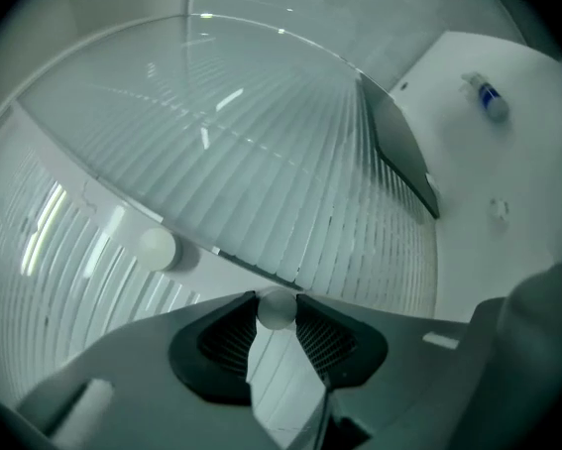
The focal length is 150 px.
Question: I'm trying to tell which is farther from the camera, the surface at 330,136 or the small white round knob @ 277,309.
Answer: the surface at 330,136

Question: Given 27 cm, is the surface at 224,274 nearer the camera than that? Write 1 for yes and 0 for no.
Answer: 1

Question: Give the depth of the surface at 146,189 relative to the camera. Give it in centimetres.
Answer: 11.7 cm

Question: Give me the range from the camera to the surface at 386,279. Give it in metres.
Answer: 0.184 m

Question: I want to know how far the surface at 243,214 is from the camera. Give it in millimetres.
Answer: 145 mm

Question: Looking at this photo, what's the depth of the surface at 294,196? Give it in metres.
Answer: 0.172 m

